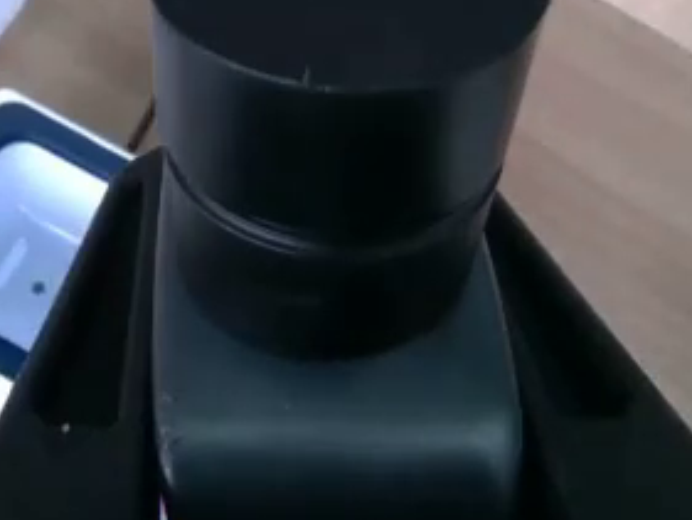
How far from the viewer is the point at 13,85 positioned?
0.362 m

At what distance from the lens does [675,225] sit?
459 mm

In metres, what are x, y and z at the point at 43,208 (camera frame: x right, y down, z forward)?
(-0.134, -0.023, 0.339)

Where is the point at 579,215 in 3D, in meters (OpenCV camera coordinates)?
(0.120, -0.024, 0.442)

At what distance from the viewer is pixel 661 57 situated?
0.487m

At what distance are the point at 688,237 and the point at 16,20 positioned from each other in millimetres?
369

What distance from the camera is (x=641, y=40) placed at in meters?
0.488

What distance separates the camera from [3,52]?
0.365 metres

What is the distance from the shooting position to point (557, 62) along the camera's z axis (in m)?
0.468

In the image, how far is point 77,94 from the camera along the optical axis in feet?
1.213

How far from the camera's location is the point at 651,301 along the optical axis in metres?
0.439

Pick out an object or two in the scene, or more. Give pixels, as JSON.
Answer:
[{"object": "container", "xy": [338, 210]}]
